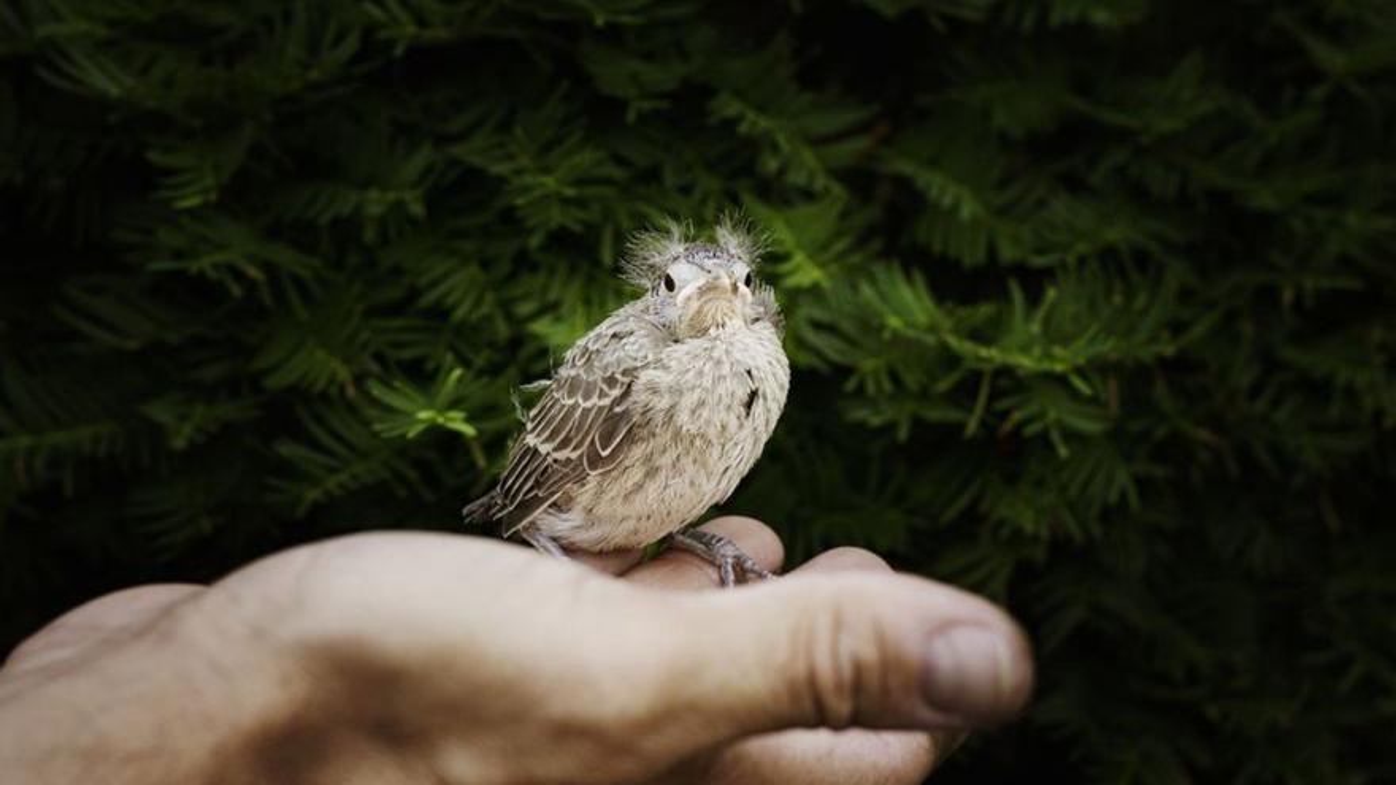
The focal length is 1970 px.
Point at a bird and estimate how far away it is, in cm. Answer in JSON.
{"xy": [652, 406], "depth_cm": 36.3}
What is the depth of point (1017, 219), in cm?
44.3
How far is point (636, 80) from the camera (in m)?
0.42
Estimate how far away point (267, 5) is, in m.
0.42
